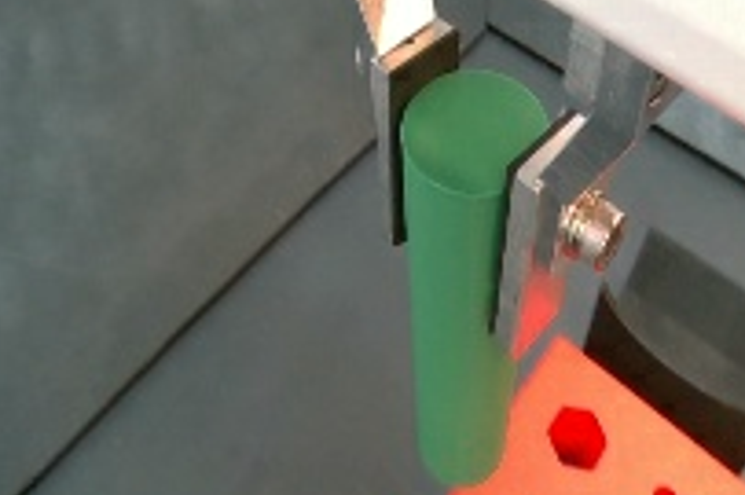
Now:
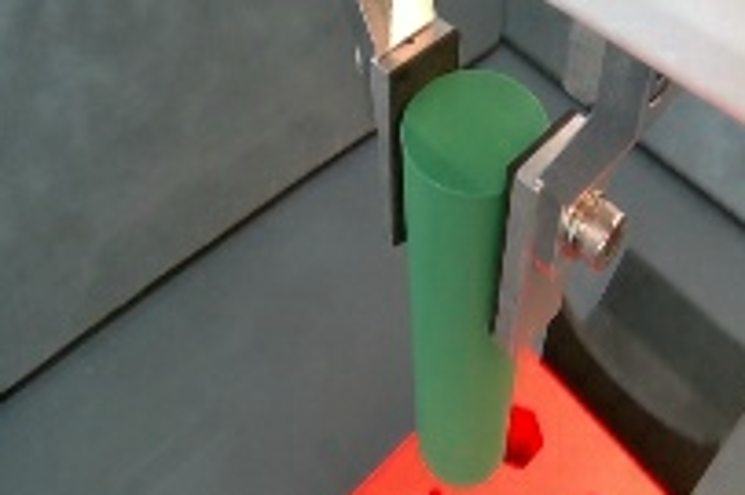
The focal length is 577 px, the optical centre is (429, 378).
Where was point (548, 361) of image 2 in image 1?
[591, 354]
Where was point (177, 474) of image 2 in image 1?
out of view
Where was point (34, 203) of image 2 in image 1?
[42, 275]
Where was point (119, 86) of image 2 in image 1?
[117, 136]
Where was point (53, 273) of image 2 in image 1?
[68, 346]
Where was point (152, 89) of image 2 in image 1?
[151, 134]
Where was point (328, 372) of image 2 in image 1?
[368, 400]
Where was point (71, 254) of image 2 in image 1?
[85, 323]
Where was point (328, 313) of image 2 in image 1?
[358, 339]
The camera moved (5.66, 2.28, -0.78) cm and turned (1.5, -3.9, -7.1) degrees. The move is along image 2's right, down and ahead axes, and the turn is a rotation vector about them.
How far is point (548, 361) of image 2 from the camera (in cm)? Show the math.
In image 1: (591, 354)
Lens distortion: small
Corrected for the turn = (591, 354) rotated by (-1.5, 3.9, 7.1) degrees = (635, 392)
Shift in x = 635 - 548 = 87 px
Pixels from centre = 635 - 429 = 206 px
Depth = (focal length * move right - pixels from centre * move ahead) / shift = (577 * 5.66 - 206 * (-0.78)) / 87 = (3265.82 - (-160.68)) / 87 = 3426.5 / 87 = 39.4 cm
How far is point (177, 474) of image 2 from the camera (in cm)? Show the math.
In image 1: out of view, so can't triangulate
Estimated depth ≈ 38.4 cm
